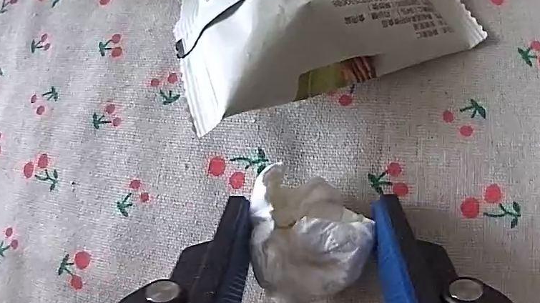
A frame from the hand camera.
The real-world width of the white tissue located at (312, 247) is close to 3 cm.
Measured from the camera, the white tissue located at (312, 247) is 11 cm away.
